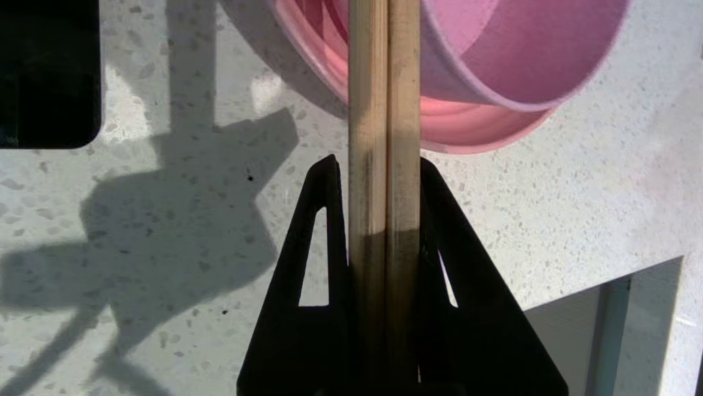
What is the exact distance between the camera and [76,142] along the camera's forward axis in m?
0.113

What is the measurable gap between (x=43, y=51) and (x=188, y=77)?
38 millimetres

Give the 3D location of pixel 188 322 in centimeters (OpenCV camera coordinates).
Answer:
(-5.4, 4.1, 14.5)

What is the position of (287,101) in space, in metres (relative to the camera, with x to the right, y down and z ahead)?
(-0.022, -0.033, 0.154)

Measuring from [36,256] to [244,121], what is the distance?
72mm

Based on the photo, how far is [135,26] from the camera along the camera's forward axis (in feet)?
0.403

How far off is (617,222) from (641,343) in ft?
0.697

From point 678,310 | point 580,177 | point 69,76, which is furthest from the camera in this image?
point 678,310

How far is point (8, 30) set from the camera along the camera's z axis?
0.102 m

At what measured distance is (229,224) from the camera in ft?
0.485

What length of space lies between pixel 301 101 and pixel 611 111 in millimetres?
226

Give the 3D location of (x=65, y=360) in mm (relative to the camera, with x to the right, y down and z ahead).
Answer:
(-84, 48, 125)

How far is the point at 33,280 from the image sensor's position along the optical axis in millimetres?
117

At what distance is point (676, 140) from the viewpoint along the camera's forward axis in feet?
1.168

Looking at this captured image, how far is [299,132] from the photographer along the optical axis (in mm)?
158

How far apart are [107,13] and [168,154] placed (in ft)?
0.138

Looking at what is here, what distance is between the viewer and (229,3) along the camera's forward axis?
0.137 meters

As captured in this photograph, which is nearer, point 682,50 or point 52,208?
point 52,208

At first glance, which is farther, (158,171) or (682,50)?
(682,50)

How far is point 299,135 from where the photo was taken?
15.9 cm

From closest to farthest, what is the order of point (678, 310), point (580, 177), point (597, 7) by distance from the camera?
point (597, 7) → point (580, 177) → point (678, 310)

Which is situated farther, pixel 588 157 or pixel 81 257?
pixel 588 157

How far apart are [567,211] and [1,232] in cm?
27.6
